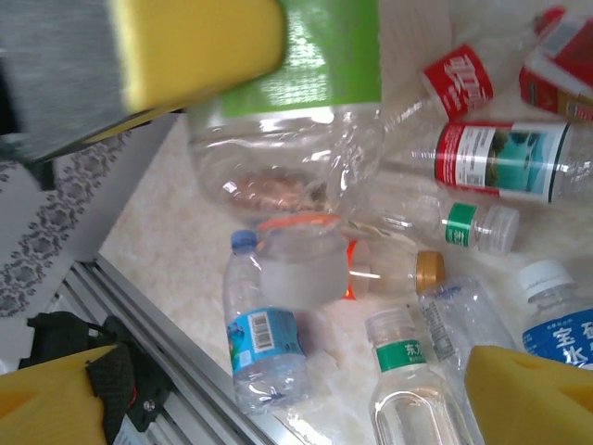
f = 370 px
How should the TCP move, along its own three axes, to reach the blue-capped bottle at column 271, row 379? Left: 2.3 centimeters, down: 19.8 centimeters and forward: 16.9 centimeters.
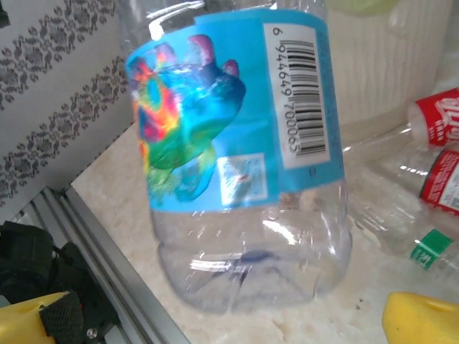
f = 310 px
How should the TCP move, along its own three axes, to reach the blue-capped bottle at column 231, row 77? Left: 0.0 centimeters, up: 6.4 centimeters and forward: 1.3 centimeters.
